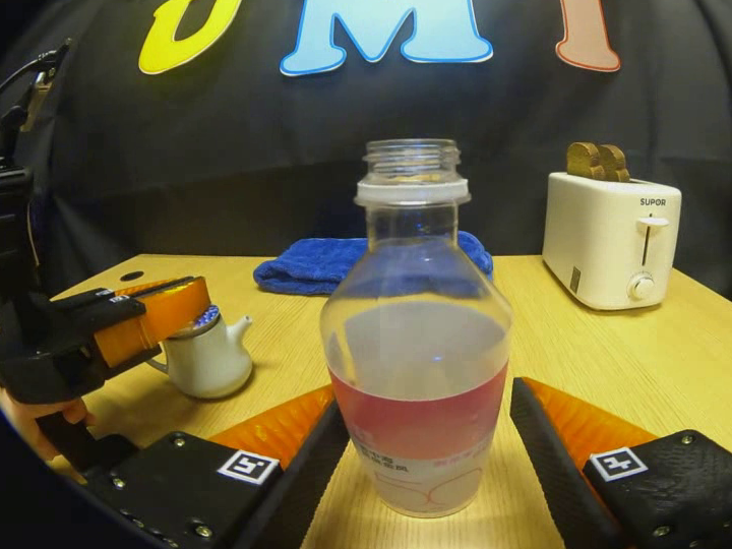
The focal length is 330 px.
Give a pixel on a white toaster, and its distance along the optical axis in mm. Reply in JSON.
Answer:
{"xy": [611, 239], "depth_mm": 254}

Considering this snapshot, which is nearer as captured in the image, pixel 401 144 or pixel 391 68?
pixel 401 144

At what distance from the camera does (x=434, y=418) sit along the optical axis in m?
0.08

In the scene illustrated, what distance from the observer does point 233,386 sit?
0.761ft

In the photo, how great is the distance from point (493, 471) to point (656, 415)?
5.12 inches

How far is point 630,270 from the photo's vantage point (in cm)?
25.3

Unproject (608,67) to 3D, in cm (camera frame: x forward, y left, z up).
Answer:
(32.5, -39.9, 40.9)

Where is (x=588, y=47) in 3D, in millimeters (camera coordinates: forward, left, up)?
(317, -357, 446)

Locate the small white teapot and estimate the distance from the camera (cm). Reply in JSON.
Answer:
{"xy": [206, 355], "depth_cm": 21.5}

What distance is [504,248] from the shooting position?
509mm

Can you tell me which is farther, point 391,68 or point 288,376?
point 391,68

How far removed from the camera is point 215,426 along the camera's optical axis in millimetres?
199

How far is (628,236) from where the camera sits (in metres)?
0.24

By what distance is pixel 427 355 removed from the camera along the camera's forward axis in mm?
80

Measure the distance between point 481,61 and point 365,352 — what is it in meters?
0.52

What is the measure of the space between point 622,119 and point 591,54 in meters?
0.15

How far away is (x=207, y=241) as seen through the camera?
615 millimetres

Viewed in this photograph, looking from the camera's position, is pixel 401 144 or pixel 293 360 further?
pixel 293 360

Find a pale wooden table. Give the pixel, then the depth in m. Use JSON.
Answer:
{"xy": [693, 360], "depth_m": 0.167}

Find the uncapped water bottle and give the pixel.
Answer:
(418, 330)

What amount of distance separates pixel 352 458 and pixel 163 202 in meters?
0.69
